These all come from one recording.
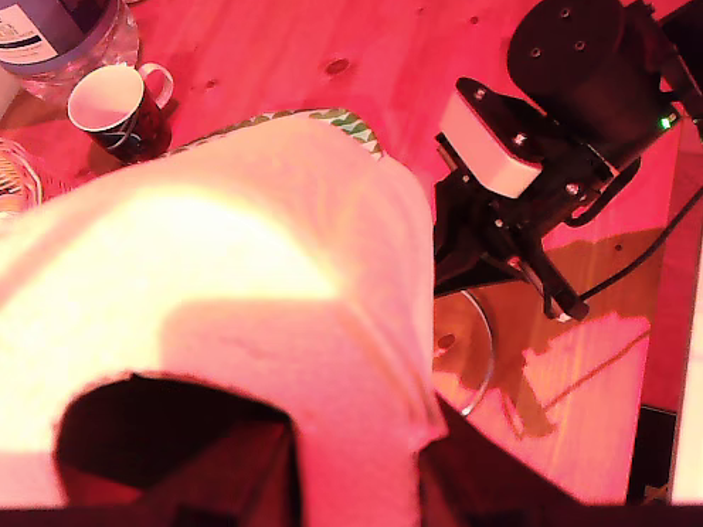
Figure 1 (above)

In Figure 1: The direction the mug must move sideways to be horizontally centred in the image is right.
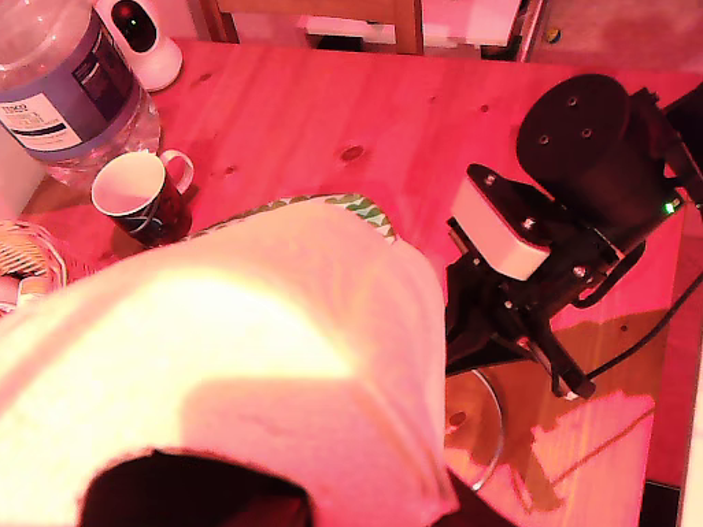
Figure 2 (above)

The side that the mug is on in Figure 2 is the left.
